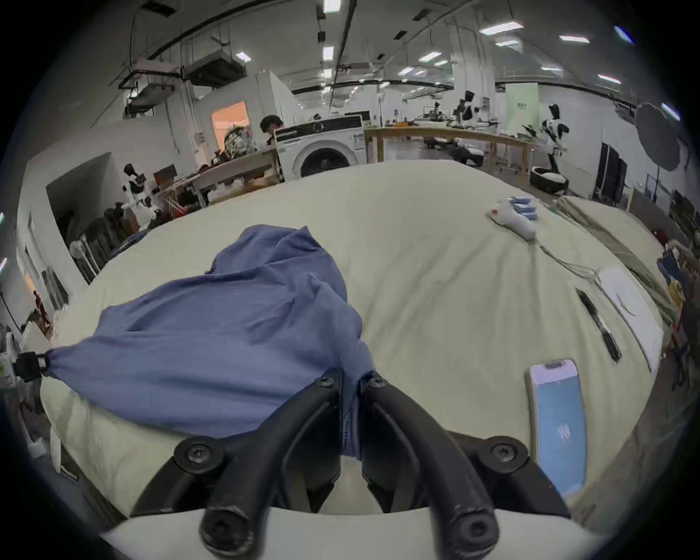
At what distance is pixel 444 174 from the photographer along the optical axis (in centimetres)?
68.9

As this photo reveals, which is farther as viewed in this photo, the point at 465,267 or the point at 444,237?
the point at 444,237

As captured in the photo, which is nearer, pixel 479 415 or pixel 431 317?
pixel 479 415

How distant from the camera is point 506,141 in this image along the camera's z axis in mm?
1201

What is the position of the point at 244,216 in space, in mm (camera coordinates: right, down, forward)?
(-338, -204, 588)

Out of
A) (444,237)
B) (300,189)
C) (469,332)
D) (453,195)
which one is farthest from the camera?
(300,189)

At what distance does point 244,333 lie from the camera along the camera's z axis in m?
0.187

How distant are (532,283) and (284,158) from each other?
1496 mm

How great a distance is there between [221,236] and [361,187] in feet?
1.460

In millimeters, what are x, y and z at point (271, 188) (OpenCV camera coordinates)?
(-353, -410, 828)

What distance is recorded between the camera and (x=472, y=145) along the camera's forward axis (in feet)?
10.301

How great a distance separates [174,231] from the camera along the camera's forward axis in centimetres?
67.0

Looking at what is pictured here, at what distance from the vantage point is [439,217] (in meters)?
0.410

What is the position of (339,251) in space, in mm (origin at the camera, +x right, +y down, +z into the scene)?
(-17, -51, 357)

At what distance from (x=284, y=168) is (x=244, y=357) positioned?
1456mm

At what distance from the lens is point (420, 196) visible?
1.689 ft

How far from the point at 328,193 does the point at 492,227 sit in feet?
1.572

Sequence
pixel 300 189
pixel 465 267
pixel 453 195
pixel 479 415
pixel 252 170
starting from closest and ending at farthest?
pixel 479 415
pixel 465 267
pixel 453 195
pixel 300 189
pixel 252 170

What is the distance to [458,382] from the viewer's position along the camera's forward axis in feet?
0.552

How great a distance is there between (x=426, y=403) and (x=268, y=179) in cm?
194.3

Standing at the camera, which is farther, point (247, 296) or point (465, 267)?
point (465, 267)

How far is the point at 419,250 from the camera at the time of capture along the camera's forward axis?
0.330m

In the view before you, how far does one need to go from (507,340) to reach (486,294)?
7.4 cm
